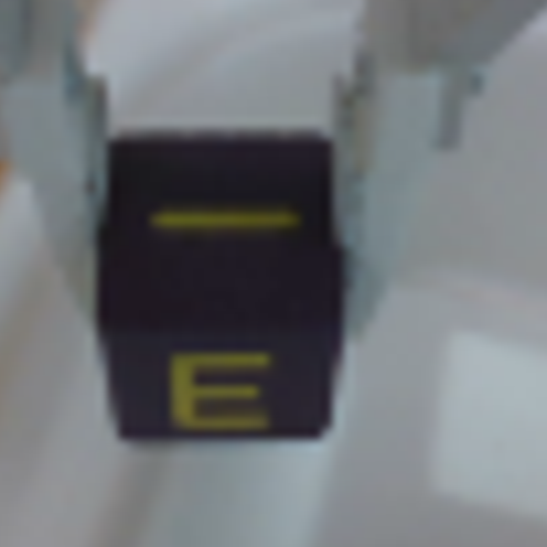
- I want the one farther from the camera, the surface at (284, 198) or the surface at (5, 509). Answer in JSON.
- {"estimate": "surface at (5, 509)"}
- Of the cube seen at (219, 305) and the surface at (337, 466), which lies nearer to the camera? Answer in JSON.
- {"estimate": "cube seen at (219, 305)"}
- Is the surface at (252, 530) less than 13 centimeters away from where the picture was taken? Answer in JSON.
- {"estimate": false}
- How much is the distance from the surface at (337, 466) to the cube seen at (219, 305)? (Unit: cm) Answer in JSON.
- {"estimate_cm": 12.3}
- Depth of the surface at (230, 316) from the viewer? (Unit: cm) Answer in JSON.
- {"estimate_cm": 17.0}
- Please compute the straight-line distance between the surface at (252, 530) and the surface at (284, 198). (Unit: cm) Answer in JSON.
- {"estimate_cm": 11.9}
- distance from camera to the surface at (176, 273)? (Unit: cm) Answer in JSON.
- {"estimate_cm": 17.2}
